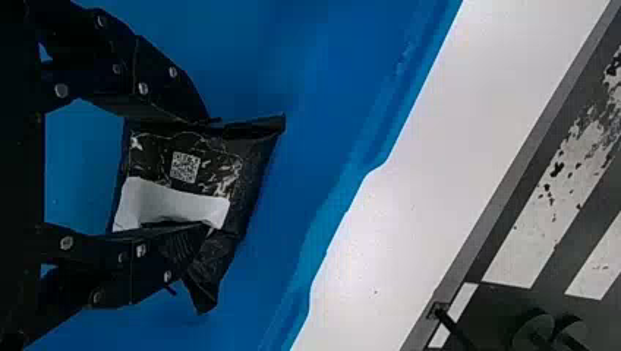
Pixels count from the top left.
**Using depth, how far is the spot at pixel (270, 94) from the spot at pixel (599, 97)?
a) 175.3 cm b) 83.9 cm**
a)

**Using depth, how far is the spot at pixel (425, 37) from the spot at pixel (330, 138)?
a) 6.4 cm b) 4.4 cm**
a)

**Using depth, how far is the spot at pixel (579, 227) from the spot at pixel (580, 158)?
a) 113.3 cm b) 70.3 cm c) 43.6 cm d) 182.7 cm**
c)

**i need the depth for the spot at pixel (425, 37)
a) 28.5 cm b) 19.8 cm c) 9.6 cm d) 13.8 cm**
d)

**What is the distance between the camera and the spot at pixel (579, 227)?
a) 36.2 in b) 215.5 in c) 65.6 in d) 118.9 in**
c)

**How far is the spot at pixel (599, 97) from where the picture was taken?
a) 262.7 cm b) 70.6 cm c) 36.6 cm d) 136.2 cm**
d)

